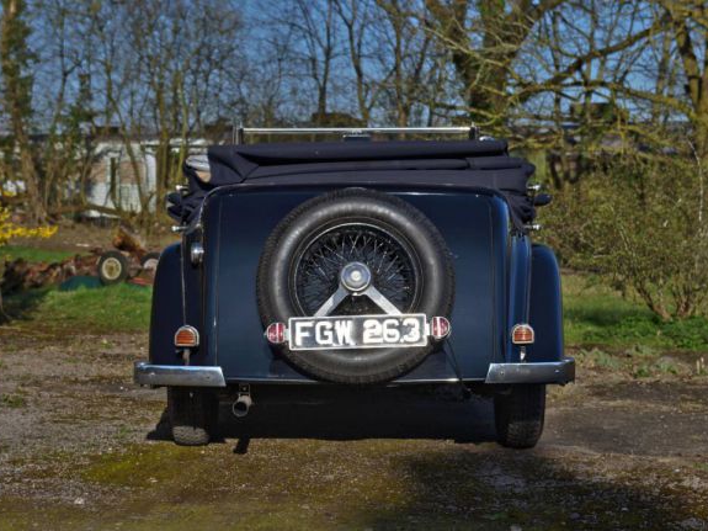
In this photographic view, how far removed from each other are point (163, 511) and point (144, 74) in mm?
30457

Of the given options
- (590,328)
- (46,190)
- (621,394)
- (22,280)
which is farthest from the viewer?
(46,190)

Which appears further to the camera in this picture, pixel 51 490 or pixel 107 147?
pixel 107 147

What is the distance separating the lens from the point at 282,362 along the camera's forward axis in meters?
5.98

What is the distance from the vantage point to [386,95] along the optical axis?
25001mm

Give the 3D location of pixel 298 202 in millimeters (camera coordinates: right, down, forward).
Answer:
(-281, -319, 6171)

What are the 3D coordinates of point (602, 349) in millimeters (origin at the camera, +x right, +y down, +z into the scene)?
(2348, 790, 11488)

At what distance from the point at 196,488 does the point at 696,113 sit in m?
15.4

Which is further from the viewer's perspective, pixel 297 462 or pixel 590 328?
pixel 590 328

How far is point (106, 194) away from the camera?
40612 mm

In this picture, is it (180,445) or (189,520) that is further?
(180,445)

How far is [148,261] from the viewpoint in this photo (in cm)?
1875

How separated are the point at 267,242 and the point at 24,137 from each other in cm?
3183

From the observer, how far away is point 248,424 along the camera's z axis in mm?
7452

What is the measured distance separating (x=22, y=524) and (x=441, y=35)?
14.0 meters

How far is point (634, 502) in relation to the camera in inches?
205

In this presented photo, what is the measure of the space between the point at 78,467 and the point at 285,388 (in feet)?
3.74

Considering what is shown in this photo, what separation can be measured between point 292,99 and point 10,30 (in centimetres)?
906

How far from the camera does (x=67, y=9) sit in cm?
3586

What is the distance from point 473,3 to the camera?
18956mm

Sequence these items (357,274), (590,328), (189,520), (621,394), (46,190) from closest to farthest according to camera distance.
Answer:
(189,520) < (357,274) < (621,394) < (590,328) < (46,190)

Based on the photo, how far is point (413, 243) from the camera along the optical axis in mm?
5856

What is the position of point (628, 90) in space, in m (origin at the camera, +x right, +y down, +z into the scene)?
(4.08, -2.60, 18.08)
